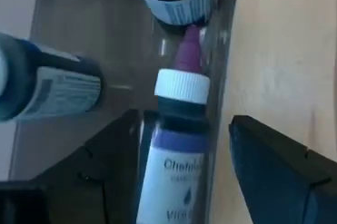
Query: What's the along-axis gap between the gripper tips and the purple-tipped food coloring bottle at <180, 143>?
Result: It's 0.013 metres.
